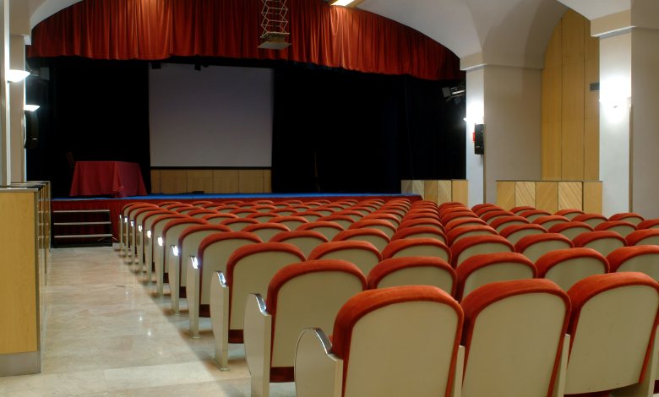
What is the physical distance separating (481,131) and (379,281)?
1349 centimetres

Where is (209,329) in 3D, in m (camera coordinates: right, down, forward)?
(-0.91, 1.00, 5.05)

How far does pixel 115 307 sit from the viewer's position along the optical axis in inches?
233

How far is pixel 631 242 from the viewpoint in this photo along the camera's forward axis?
16.7 feet

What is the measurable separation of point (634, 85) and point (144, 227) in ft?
29.7

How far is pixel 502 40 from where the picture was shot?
15.8m

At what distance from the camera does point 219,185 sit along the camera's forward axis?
752 inches

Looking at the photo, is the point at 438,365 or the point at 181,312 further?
the point at 181,312

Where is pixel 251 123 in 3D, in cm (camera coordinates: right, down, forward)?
(-228, -218, 1933)

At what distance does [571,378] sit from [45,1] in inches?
480

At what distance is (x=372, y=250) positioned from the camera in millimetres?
3938

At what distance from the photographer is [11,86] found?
11.6m

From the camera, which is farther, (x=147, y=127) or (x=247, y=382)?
(x=147, y=127)

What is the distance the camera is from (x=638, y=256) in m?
3.72

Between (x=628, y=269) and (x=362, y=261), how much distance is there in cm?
151

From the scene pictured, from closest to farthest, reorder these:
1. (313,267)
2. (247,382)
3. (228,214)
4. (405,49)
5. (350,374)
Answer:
(350,374)
(313,267)
(247,382)
(228,214)
(405,49)

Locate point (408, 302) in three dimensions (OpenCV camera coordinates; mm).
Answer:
(263, 347, 2205)

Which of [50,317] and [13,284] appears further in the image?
[50,317]

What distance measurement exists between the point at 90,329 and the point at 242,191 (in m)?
14.4

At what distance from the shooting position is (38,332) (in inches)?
151

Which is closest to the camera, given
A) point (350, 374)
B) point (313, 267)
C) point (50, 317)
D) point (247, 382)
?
point (350, 374)

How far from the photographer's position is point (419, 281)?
3270 millimetres

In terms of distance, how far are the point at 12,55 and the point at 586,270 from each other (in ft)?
36.7
